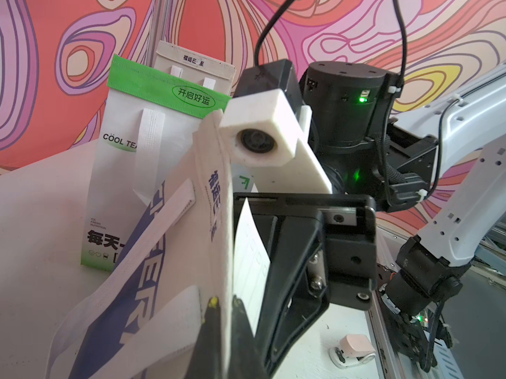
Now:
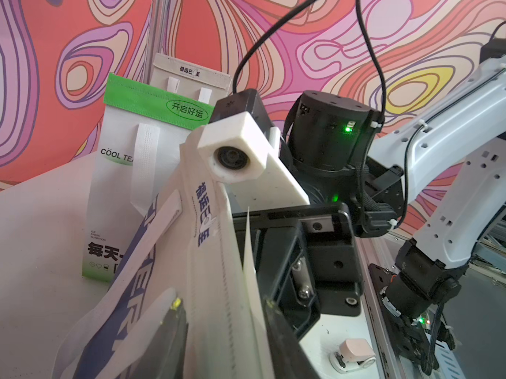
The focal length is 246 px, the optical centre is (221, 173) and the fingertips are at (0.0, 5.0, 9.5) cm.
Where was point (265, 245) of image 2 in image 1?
[282, 234]
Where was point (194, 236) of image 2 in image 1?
[209, 228]
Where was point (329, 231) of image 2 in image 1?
[351, 225]
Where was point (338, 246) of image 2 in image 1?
[358, 242]
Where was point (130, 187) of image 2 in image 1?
[132, 174]
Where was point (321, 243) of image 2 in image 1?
[340, 236]
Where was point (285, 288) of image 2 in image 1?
[300, 281]
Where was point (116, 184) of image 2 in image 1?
[118, 171]
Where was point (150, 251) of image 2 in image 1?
[158, 241]
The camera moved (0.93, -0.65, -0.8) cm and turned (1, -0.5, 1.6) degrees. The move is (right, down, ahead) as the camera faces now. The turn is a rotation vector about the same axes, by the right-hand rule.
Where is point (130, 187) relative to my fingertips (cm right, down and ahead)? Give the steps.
In image 1: (132, 174)
Lens distortion: small
Without the rotation = (132, 174) rotated by (-1, 0.5, -1.6) degrees = (135, 181)
Shift in y = 181 - 187 = -6 px, too small to triangulate
Estimated depth ≈ 30.9 cm
Right of the camera = (x - centre x) * depth / focal length = (130 - 221) * 30.9 / 246 = -11.4 cm
Down from the camera = (y - centre y) * depth / focal length = (187 - 173) * 30.9 / 246 = 1.8 cm
Offset = (right, down, depth) - fingertips = (-11.4, 1.8, 30.9) - (0.0, 5.0, 9.5) = (-11.4, -3.2, 21.4) cm
Would closing now pinch that exact spot? no
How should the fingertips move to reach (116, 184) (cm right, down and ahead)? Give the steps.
In image 1: (118, 171)
Lens distortion: small
Without the rotation = (118, 171) rotated by (-1, 0.5, -1.6) degrees = (121, 178)
Shift in y = 178 - 184 = -6 px, too small to triangulate
Estimated depth ≈ 30.9 cm
Right of the camera = (x - centre x) * depth / focal length = (116 - 221) * 30.9 / 246 = -13.2 cm
Down from the camera = (y - centre y) * depth / focal length = (184 - 173) * 30.9 / 246 = 1.4 cm
Offset = (right, down, depth) - fingertips = (-13.2, 1.4, 30.9) - (0.0, 5.0, 9.5) = (-13.2, -3.6, 21.4) cm
Would closing now pinch that exact spot? no
